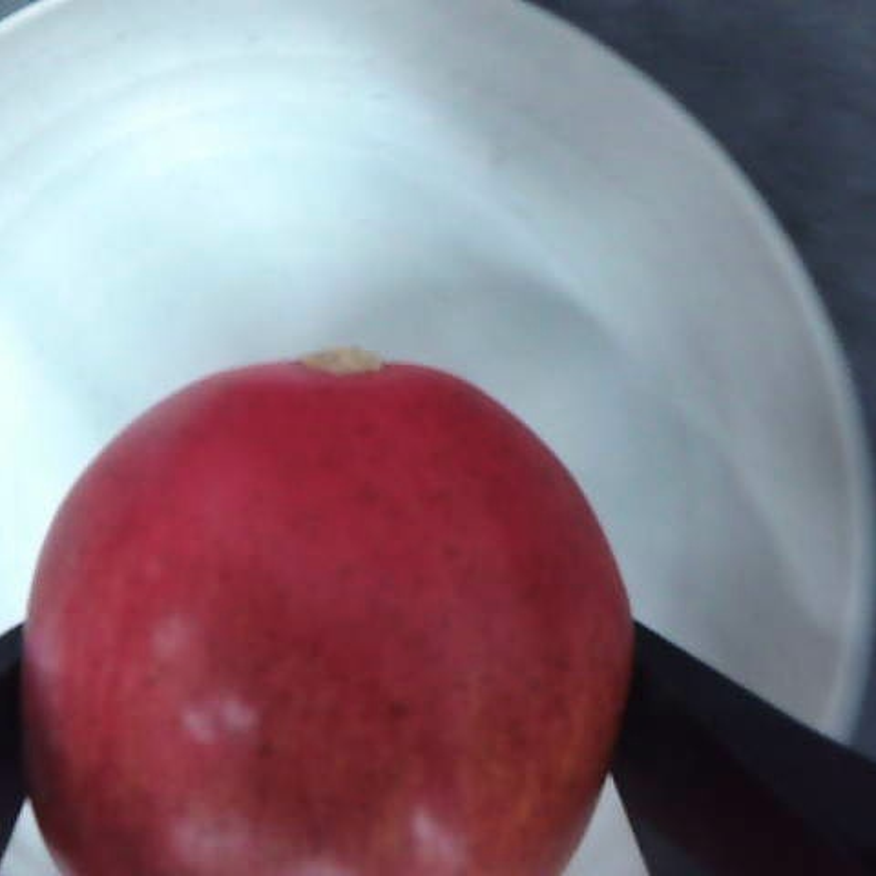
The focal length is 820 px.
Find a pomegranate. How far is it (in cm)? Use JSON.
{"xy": [325, 623], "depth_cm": 8.1}
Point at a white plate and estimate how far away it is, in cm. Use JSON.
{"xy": [90, 239], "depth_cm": 16.9}
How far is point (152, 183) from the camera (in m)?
0.164
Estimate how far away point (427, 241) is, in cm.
15.7
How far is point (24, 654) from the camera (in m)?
0.099
